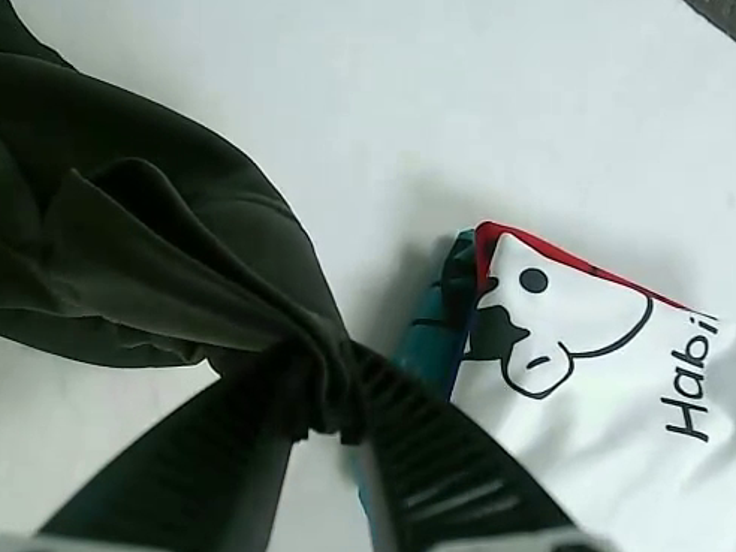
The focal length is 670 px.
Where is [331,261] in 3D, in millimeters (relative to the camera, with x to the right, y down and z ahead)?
(-17, -7, 316)

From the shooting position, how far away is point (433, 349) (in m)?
0.304

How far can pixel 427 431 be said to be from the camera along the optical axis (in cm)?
10.6

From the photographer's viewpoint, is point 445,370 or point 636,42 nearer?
point 445,370

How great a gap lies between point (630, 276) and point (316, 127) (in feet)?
0.588

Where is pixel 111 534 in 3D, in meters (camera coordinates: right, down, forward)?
(-0.031, 0.032, 0.083)

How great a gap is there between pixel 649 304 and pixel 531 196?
0.093 meters

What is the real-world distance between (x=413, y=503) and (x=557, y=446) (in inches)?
6.74

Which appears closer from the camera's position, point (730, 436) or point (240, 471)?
point (240, 471)

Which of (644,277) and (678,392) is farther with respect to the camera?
(644,277)

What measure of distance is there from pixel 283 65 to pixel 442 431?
25.3cm

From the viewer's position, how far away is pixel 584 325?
26.1 cm

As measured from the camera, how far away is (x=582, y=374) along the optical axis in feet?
0.840

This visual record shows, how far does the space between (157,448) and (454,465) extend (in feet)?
0.144

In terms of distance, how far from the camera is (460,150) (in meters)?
0.336

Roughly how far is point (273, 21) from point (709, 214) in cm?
25.1

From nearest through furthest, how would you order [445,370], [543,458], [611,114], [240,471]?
[240,471]
[543,458]
[445,370]
[611,114]

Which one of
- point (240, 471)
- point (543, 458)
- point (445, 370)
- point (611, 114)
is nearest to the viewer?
point (240, 471)

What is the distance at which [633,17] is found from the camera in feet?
1.202

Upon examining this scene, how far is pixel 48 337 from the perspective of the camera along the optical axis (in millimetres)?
274

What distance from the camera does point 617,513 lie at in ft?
0.804

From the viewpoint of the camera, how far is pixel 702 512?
25.6 centimetres

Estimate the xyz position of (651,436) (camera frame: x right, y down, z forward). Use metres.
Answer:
(0.106, 0.060, 0.257)
